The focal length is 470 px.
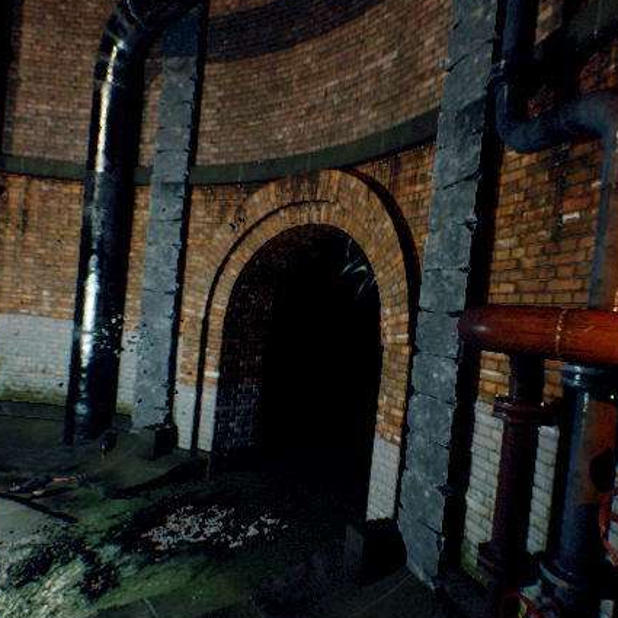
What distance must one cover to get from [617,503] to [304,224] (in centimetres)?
519

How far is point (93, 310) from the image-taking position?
26.0 feet

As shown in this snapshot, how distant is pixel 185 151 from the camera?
792 cm

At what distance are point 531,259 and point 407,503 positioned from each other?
2.52 m

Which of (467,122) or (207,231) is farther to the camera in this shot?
(207,231)

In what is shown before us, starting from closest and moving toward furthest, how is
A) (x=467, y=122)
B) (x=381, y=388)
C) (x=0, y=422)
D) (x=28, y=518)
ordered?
1. (x=467, y=122)
2. (x=381, y=388)
3. (x=28, y=518)
4. (x=0, y=422)

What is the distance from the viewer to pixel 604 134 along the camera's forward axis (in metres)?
2.37

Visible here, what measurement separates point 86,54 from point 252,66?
10.7 feet

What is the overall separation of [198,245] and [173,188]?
100cm

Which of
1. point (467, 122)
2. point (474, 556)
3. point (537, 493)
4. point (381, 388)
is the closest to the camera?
point (537, 493)

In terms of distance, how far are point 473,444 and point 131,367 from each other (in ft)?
20.9

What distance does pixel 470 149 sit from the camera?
3989mm

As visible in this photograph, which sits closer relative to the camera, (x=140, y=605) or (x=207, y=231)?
(x=140, y=605)

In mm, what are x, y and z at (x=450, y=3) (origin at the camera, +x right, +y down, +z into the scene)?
(1469, -3130, 4818)

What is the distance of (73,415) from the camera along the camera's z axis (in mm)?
7904

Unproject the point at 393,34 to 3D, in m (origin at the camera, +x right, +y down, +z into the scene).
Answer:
(1.03, -3.25, 5.62)

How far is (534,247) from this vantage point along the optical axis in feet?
11.1

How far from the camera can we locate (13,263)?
881cm

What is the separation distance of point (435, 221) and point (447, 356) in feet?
4.28

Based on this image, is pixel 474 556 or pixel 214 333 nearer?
pixel 474 556

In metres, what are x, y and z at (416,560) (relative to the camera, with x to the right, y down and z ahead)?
(0.99, 2.30, 4.07)

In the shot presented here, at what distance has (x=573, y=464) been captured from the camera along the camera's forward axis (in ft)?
7.47

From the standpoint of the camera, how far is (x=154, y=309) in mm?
8009
